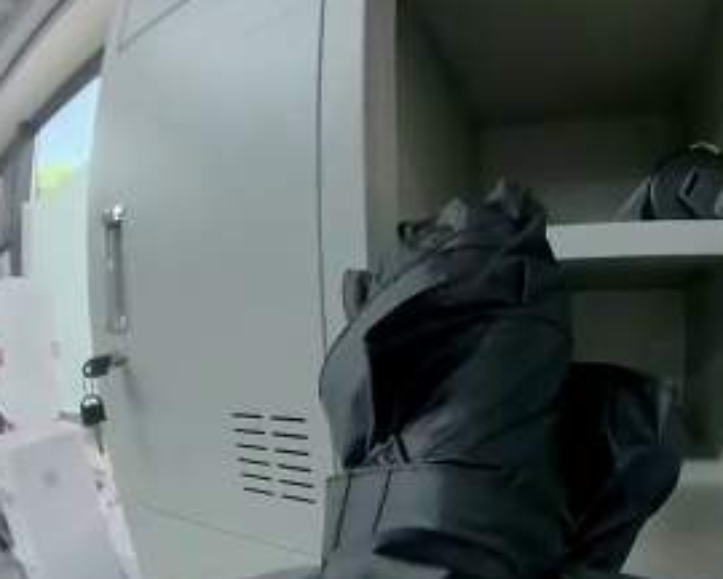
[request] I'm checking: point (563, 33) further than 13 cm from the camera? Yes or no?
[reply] yes
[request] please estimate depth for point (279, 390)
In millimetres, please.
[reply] 254 mm
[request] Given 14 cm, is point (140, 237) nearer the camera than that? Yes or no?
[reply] no
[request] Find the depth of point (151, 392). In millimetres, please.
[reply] 325 mm
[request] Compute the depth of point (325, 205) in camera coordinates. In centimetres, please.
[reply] 24.0 cm
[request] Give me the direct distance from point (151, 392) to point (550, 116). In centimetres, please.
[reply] 58.3 cm
